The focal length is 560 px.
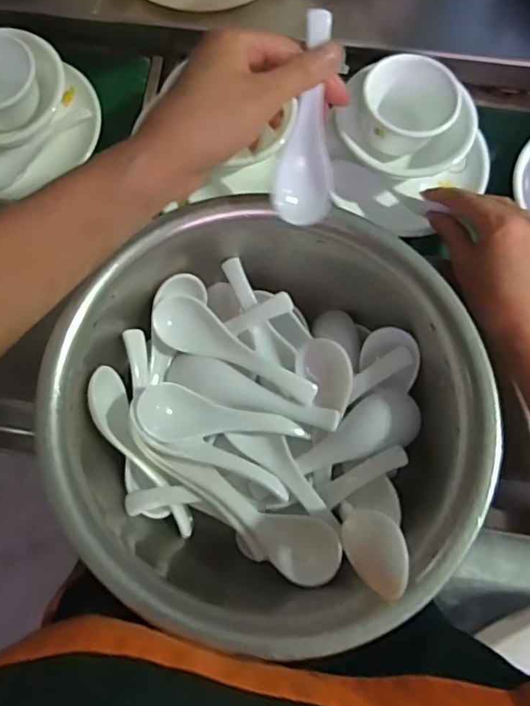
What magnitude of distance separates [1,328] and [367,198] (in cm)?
33.2

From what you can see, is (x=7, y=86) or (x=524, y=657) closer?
(x=7, y=86)

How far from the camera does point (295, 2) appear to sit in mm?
508

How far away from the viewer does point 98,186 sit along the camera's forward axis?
10.23 inches

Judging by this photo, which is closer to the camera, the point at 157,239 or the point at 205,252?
the point at 157,239

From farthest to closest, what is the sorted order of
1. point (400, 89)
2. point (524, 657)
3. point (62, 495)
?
1. point (524, 657)
2. point (400, 89)
3. point (62, 495)

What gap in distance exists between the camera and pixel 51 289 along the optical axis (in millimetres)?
288

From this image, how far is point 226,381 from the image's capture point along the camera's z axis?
382mm

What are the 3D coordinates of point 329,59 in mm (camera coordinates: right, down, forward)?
(35, -160, 290)

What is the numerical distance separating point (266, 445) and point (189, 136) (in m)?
0.204

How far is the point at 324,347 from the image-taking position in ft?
1.202

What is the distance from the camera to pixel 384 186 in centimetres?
48.4

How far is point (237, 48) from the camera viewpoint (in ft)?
0.899

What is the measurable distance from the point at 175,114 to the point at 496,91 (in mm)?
389

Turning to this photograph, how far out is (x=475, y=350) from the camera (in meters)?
0.334

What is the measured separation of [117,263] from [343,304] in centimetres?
16.5

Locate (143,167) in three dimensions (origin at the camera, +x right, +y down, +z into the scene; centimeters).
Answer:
(-5.9, -8.9, 25.6)

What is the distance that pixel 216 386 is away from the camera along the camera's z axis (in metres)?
0.381

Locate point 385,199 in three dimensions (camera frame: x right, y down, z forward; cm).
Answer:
(10.4, -13.6, 48.4)

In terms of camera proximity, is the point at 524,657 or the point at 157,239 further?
the point at 524,657

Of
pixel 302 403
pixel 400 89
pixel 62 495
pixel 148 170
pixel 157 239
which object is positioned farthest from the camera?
pixel 400 89

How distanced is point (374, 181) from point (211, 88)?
9.96 inches

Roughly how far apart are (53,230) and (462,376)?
0.242 meters
